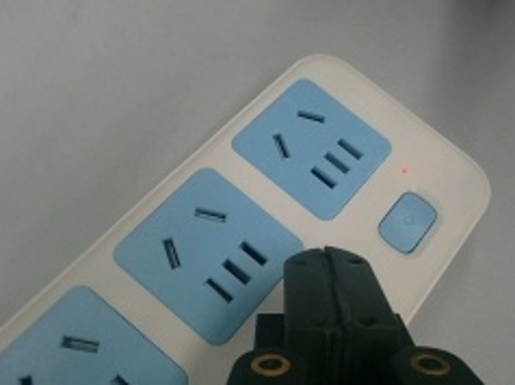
> Please work out how wide the blue switch is.
Around 11 mm.
> Compute the depth of the blue switch in camera coordinates.
Around 125 mm.
